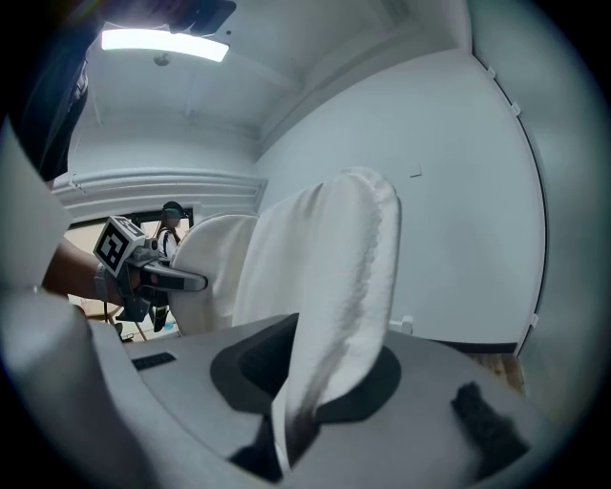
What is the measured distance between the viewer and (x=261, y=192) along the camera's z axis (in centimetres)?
243.4

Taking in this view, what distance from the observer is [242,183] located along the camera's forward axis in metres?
2.153

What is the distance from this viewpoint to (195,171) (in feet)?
4.798

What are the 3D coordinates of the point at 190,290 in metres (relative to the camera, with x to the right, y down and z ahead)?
(-0.178, 0.072, 0.178)

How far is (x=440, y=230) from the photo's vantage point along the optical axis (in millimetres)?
828

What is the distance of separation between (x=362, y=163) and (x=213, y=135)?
2594mm

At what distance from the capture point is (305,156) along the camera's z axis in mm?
1639

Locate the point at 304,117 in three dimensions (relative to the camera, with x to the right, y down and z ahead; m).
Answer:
(-0.047, -1.685, 1.570)

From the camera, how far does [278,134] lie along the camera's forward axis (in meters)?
2.118

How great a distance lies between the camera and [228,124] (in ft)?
6.850

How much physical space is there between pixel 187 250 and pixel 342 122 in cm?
173.3

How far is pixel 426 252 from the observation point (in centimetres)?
91.6

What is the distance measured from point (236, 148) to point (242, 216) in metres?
2.919

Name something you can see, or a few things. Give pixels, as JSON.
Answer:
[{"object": "fabric", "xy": [335, 287]}]

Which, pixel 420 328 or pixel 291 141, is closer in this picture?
pixel 420 328

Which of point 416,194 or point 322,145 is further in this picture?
point 322,145

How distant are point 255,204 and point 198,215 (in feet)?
3.396

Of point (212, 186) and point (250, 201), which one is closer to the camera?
point (212, 186)
